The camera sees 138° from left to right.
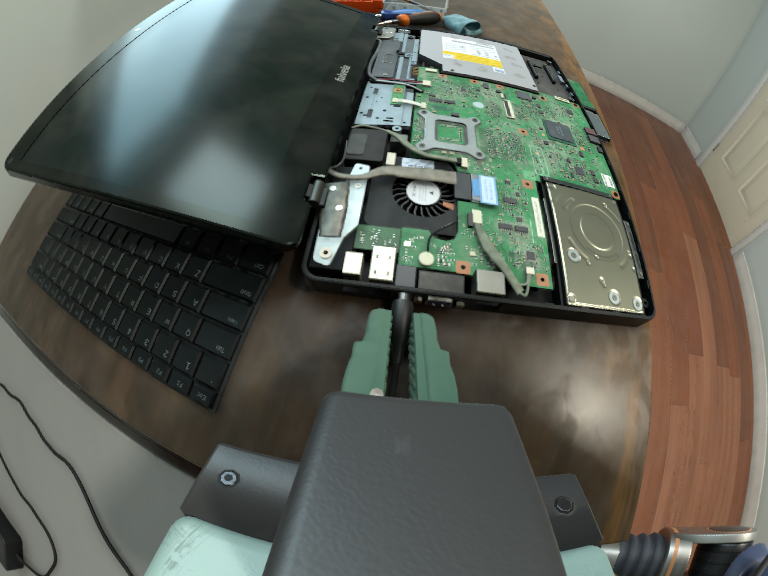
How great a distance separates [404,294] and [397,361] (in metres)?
0.037

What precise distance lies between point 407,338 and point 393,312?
1.6cm

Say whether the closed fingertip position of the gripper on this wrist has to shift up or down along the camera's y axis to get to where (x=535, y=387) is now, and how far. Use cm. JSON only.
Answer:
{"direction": "down", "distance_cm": 3.9}

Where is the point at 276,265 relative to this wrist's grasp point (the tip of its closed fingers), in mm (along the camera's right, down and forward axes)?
(-77, -34, 26)

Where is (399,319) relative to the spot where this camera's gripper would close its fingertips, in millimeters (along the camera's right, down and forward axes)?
(-1, -4, -3)

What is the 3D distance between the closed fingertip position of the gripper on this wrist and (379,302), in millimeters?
25

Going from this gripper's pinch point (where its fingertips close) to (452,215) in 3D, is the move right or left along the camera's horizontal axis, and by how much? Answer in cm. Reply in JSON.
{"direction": "right", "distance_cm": 3.5}

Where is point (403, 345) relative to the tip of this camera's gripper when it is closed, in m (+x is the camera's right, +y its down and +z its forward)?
(0.001, 0.010, -0.005)

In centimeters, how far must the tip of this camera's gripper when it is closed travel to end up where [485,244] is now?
7.1

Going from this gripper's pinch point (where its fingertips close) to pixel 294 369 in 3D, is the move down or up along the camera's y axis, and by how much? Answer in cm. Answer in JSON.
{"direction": "down", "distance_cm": 2.6}

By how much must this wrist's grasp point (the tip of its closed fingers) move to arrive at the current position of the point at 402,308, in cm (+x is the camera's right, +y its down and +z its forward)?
(0.1, -0.9, 0.0)

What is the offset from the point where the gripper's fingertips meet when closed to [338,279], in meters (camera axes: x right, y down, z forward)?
(-0.033, -0.024, 0.004)

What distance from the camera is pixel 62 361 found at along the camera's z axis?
15.8 cm

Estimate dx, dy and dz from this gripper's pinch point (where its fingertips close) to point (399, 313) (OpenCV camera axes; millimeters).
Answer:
(-1, -7, -1)

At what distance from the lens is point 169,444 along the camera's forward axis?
14.6 cm

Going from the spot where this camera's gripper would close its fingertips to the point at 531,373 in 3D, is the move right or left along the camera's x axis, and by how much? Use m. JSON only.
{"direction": "right", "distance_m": 0.079}

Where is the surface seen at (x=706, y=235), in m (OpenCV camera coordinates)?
(1.957, -0.319, 1.206)

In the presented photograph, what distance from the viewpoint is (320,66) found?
0.750 feet

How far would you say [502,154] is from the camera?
0.727 ft
